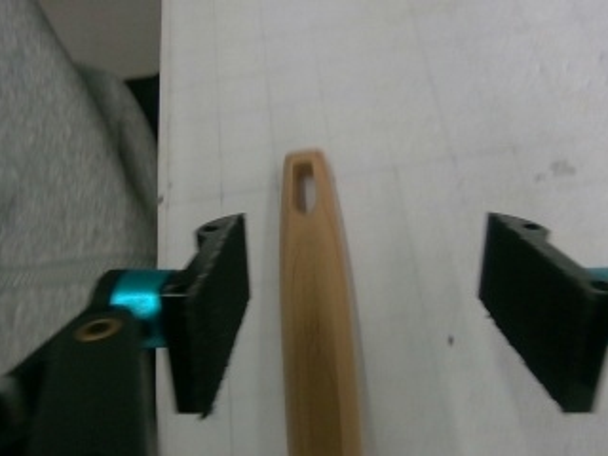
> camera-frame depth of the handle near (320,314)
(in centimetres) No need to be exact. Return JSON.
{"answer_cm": 14}
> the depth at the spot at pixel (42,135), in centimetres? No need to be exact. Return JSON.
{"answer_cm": 24}
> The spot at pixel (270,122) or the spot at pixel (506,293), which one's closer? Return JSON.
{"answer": "spot at pixel (506,293)"}
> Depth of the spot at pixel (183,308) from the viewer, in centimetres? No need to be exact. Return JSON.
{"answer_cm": 7}
